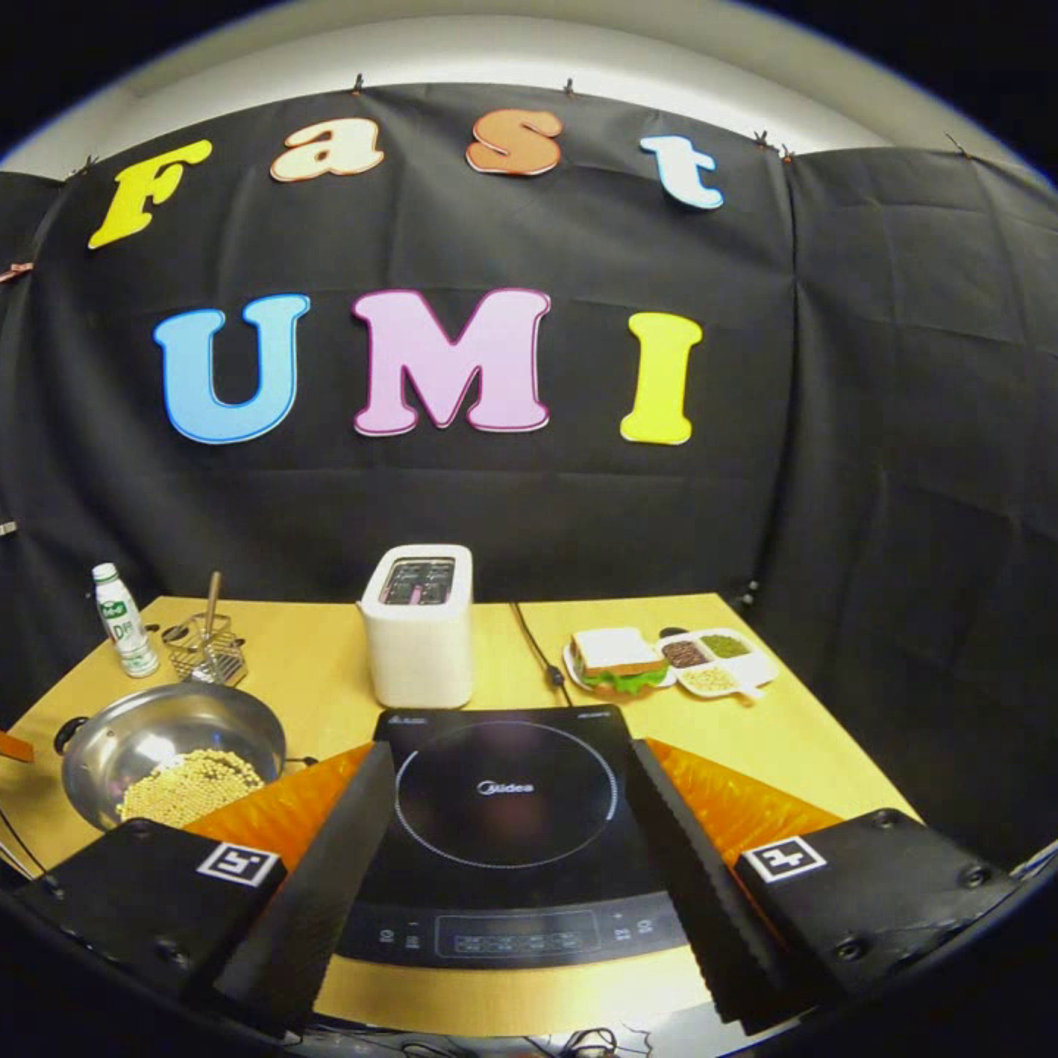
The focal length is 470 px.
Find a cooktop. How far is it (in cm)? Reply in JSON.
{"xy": [507, 801], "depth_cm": 37.5}
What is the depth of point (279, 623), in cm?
78.8
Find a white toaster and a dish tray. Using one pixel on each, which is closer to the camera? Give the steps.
White toaster: pixel (419, 623), depth ≈ 52.3 cm
Dish tray: pixel (720, 661), depth ≈ 62.6 cm
Depths: 52.3 < 62.6
Closer: white toaster
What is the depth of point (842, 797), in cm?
34.3
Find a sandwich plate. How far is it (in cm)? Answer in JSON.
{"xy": [617, 660], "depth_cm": 59.8}
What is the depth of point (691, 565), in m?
1.083
